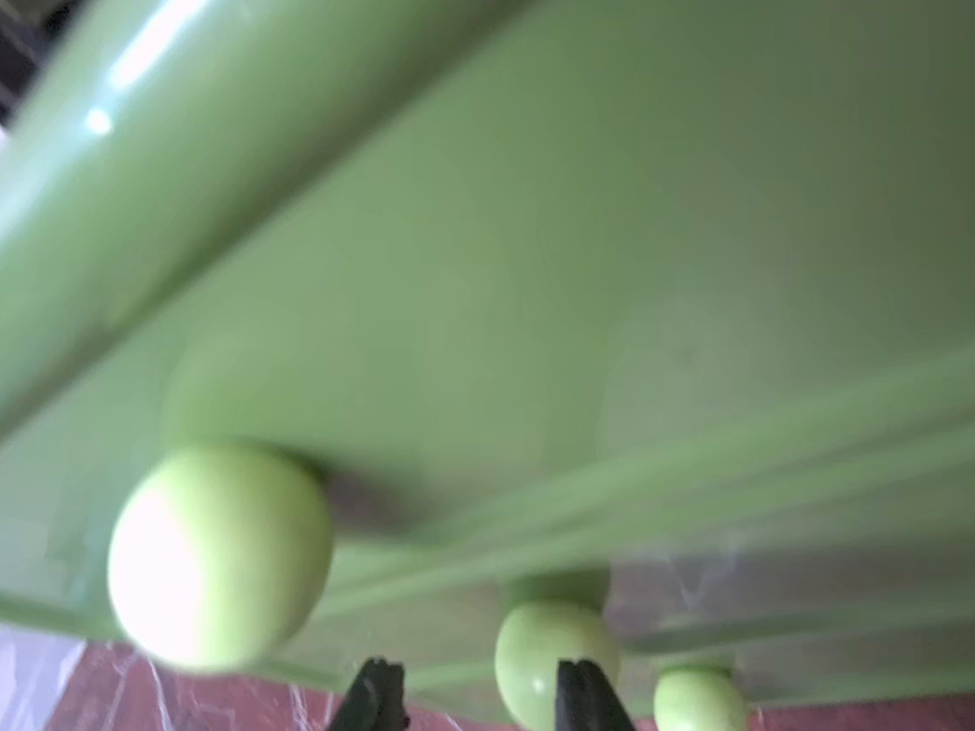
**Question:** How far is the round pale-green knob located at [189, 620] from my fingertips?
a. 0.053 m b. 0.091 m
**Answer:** a

